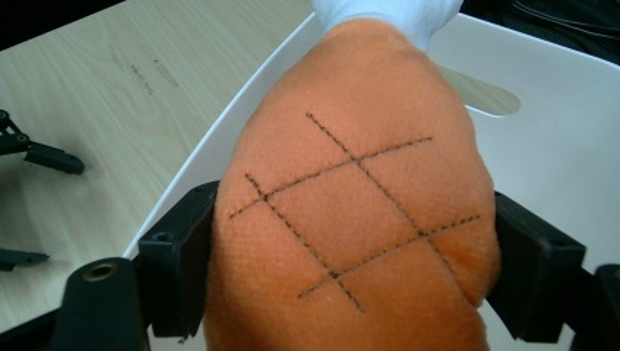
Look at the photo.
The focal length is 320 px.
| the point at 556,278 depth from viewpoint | 64 millimeters |
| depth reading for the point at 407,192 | 65 millimeters |
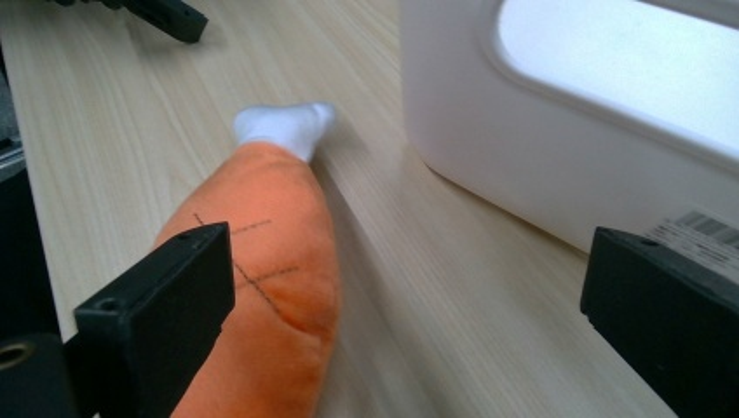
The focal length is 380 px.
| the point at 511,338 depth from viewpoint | 154 millimeters |
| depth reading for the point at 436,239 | 175 millimeters |
